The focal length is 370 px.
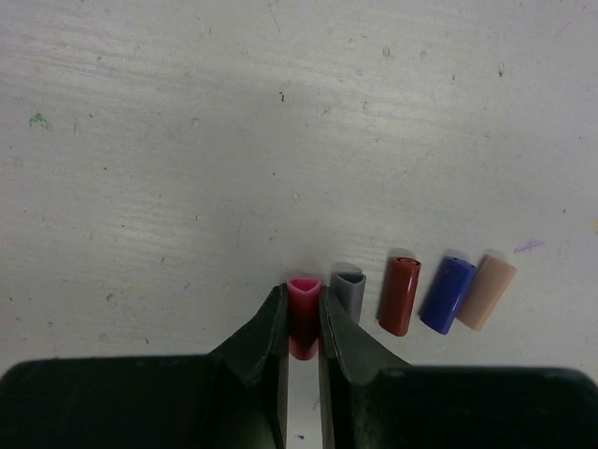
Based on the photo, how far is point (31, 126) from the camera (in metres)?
0.129

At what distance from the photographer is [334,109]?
0.443 feet

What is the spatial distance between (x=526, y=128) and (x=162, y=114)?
138 millimetres

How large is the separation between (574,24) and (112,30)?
16.5 cm

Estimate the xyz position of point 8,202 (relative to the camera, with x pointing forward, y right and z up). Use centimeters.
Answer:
(13.5, -11.0, 1.0)

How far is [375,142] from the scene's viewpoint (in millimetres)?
139

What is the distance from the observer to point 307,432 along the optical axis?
17.2 centimetres

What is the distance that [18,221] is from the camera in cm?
13.7

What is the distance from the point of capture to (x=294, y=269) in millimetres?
150

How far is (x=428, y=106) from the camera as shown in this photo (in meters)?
0.137

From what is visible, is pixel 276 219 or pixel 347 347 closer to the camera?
pixel 347 347

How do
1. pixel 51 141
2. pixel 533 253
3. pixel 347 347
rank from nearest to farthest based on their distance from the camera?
pixel 347 347 → pixel 51 141 → pixel 533 253

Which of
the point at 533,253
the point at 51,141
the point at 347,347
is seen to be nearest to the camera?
the point at 347,347

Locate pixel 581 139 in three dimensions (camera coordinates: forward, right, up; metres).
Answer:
(0.145, 0.110, 0.036)

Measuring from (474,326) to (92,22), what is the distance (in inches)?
7.13

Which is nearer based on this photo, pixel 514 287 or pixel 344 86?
pixel 344 86

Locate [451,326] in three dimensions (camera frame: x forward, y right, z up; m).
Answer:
(0.163, 0.065, -0.043)

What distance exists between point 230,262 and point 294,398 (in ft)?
0.233

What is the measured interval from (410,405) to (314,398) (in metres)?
0.144

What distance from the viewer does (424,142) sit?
141mm

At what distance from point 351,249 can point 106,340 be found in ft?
0.357

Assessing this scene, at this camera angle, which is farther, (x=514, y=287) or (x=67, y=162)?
(x=514, y=287)

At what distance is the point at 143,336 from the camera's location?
0.153 metres
